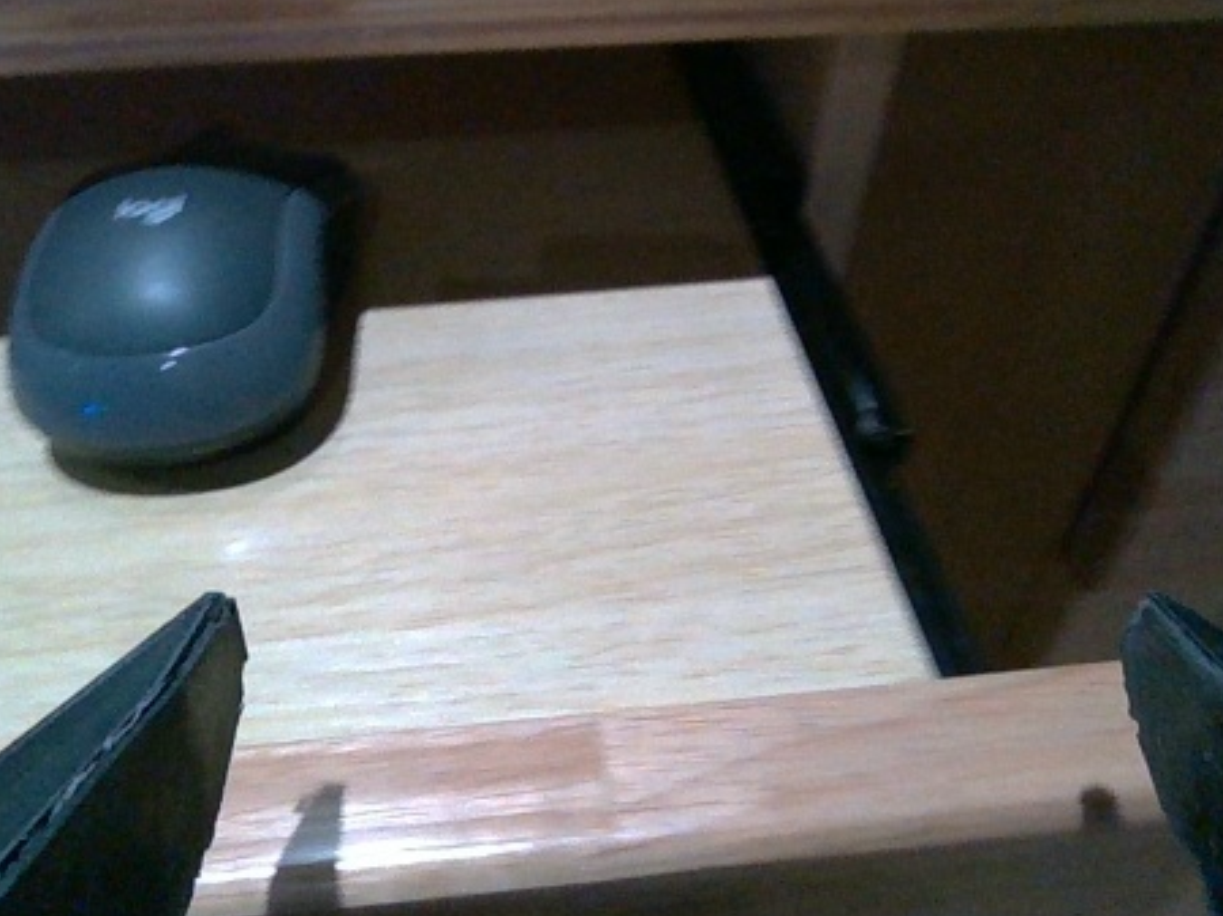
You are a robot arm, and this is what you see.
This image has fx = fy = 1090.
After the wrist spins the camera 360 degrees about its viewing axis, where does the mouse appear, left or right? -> left
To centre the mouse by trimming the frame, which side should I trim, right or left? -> right
